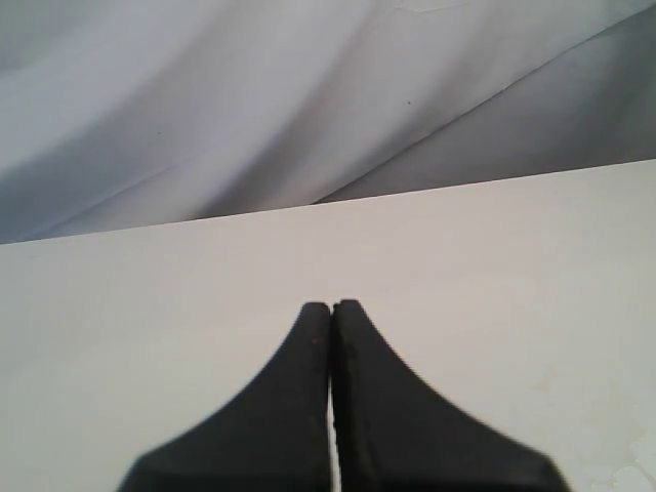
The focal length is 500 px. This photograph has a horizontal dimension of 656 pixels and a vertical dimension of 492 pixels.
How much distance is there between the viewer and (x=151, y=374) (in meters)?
0.368

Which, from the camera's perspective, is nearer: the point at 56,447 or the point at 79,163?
the point at 56,447

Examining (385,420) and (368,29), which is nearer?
(385,420)

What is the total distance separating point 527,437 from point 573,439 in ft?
0.083

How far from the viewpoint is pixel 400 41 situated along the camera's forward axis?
0.655 m

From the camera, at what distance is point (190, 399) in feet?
1.128

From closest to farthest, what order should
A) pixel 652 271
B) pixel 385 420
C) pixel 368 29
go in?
pixel 385 420 < pixel 652 271 < pixel 368 29

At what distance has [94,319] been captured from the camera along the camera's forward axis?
0.433 m

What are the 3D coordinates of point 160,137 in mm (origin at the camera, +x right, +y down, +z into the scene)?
(-226, -116, 690)

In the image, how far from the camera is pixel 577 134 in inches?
31.26

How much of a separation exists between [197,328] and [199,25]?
0.374m

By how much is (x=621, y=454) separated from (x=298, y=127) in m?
0.550

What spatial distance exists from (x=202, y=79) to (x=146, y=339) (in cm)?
36.8

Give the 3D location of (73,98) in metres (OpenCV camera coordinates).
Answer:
(-0.310, -0.153, 0.626)

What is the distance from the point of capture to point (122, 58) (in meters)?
0.604

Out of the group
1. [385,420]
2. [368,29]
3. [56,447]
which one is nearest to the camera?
[385,420]

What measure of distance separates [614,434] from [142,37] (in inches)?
23.24

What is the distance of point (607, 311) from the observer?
385 mm

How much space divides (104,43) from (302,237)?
1.081 ft

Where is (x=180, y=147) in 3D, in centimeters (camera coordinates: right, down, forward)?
(-20.3, -10.6, 70.7)

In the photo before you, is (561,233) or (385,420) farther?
(561,233)

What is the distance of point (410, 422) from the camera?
6.7 centimetres

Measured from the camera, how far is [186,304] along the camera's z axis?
17.28 inches
